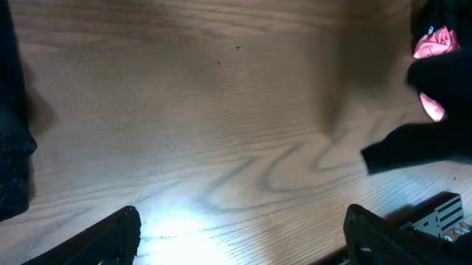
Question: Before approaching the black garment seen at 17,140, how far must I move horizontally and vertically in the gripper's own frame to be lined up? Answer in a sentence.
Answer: It's 19cm left and 2cm down in the gripper's frame.

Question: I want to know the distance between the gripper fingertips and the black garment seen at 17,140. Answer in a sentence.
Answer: Distance is 21cm.

